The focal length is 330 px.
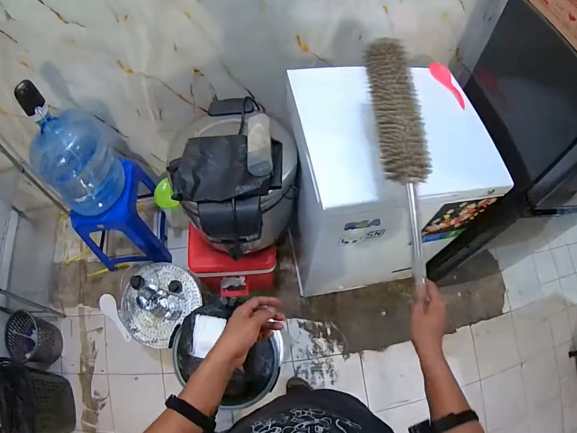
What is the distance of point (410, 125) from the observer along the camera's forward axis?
0.577m

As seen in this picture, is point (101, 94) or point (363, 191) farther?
point (101, 94)

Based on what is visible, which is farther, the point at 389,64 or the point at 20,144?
the point at 20,144

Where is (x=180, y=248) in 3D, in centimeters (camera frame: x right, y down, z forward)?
(-56.5, 16.3, 165.2)

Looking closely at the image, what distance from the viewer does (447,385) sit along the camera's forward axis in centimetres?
42.8

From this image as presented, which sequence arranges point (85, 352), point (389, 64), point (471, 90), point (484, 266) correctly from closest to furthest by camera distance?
point (389, 64) < point (471, 90) < point (85, 352) < point (484, 266)

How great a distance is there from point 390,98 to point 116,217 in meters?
1.087

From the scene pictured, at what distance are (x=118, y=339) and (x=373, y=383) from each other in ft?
3.822

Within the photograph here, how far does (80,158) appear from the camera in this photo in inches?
36.26

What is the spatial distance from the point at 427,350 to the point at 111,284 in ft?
4.812

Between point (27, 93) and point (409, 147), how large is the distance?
101.4 cm

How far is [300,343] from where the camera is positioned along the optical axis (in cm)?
135.7

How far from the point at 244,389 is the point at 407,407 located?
638mm

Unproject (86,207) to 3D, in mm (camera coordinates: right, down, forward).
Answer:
(-755, -46, 1067)

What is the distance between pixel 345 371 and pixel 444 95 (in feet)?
3.764

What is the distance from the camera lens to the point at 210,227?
0.825 meters

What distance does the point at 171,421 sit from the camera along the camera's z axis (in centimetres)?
36.4

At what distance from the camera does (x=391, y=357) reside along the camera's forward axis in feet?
3.962

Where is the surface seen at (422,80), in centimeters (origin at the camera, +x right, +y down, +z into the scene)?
(40.9, -42.7, 89.8)

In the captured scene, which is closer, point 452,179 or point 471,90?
point 452,179

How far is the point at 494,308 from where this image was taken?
143.0 cm

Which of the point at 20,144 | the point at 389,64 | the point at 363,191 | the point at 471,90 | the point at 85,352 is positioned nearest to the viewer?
the point at 389,64

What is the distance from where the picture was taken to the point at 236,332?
47.0 centimetres
